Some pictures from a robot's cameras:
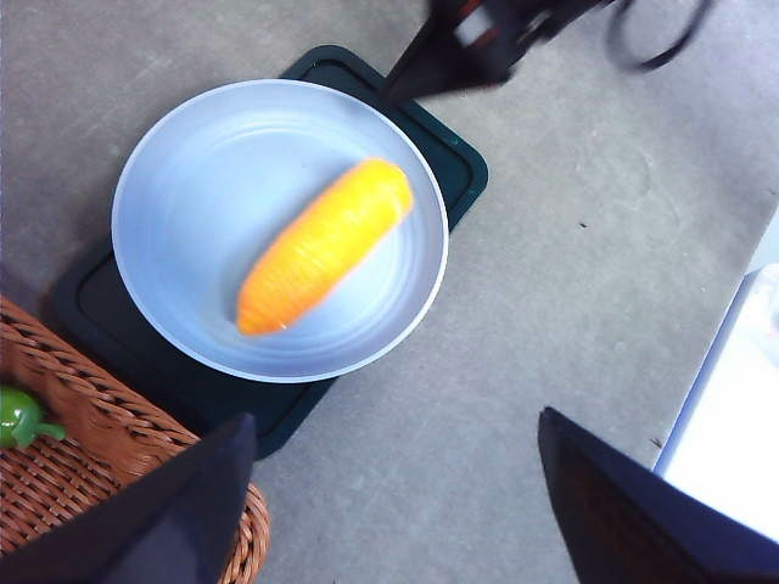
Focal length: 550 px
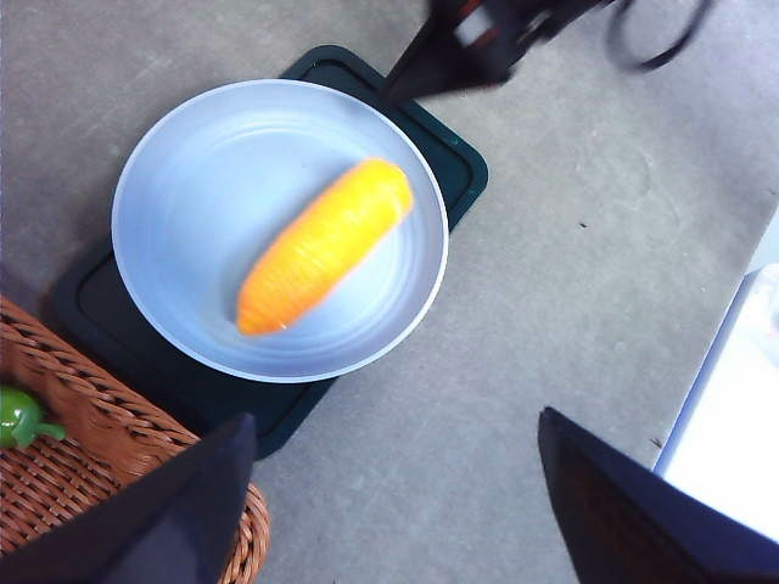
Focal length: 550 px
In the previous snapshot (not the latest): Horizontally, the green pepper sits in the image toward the left.
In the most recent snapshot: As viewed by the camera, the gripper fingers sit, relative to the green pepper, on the right.
